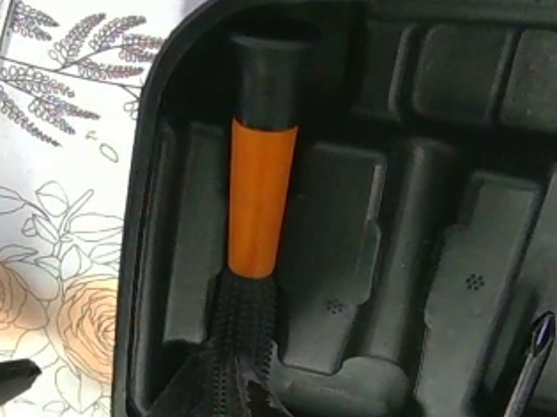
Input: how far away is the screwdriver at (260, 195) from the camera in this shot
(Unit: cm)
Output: About 13.2 cm
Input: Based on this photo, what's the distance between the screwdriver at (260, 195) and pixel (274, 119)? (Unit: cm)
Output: About 1.5 cm
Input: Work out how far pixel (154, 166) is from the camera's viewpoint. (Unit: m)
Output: About 0.131 m
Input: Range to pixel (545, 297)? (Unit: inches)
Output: About 5.5 in
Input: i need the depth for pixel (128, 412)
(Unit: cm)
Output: About 15.7 cm
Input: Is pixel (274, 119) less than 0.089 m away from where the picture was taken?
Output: Nope
